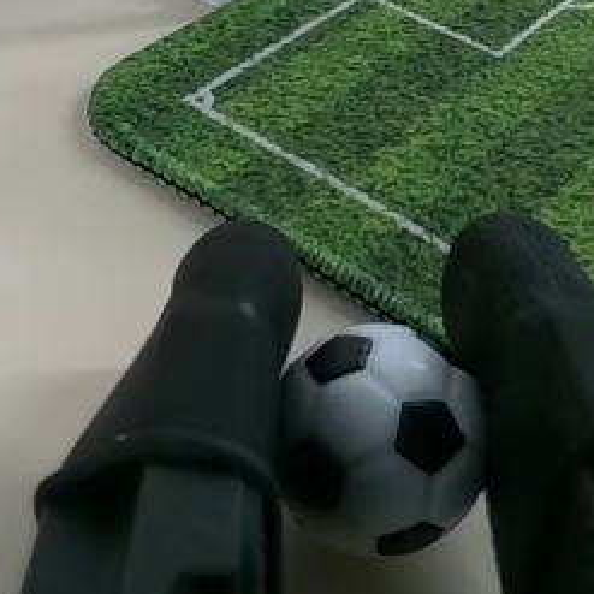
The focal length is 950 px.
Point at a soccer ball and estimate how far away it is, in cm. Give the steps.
Pixel: (378, 434)
Edges: (382, 323), (382, 554)
Apparent size = 554 - 323 = 231 px
Real size ≈ 2.1 cm
Depth = focal length · real size / apparent size = 950 · 2.1 / 231 = 8.6 cm
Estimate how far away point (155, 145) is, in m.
0.14
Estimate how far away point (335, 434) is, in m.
0.08
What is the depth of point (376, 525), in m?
0.08
